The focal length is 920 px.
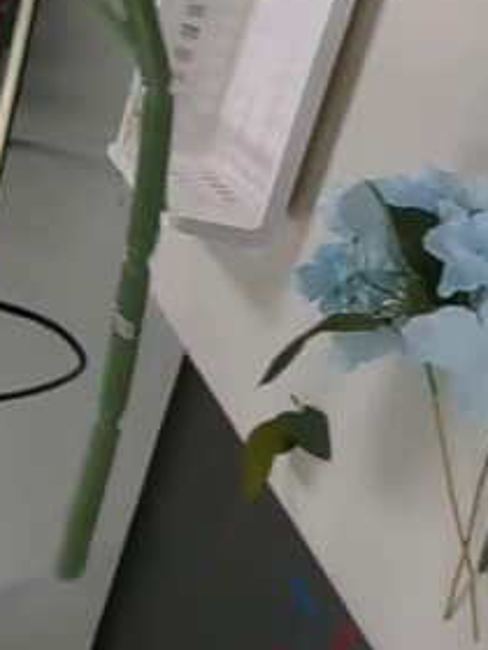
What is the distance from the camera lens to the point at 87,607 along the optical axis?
324.3 centimetres

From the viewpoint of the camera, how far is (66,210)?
2587mm

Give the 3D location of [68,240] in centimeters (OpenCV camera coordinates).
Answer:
(-49.8, -24.7, 262.9)

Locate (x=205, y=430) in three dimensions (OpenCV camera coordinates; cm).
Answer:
(-11.0, 30.5, 277.8)

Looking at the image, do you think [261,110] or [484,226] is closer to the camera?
[484,226]

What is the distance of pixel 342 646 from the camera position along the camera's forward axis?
78.89 inches

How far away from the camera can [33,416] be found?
2864mm

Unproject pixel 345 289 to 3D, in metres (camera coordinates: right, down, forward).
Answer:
(0.069, -0.025, 0.619)

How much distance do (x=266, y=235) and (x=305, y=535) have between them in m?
0.261

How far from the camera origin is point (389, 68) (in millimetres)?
730

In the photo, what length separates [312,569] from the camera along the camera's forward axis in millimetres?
2148

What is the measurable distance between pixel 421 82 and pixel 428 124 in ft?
0.127

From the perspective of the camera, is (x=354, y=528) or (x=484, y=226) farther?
(x=354, y=528)

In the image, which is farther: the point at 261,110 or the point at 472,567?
the point at 261,110

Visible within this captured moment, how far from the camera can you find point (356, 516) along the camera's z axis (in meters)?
0.693

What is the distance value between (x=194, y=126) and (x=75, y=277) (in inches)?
67.66

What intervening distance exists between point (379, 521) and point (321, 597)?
150.1cm

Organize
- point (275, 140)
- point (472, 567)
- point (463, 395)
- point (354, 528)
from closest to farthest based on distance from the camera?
point (463, 395) < point (472, 567) < point (354, 528) < point (275, 140)

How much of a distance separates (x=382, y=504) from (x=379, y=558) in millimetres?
36

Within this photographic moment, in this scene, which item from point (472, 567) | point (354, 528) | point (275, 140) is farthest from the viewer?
point (275, 140)

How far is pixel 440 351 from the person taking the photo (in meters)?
0.411

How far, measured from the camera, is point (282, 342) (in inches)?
33.02

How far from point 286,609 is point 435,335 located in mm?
1925
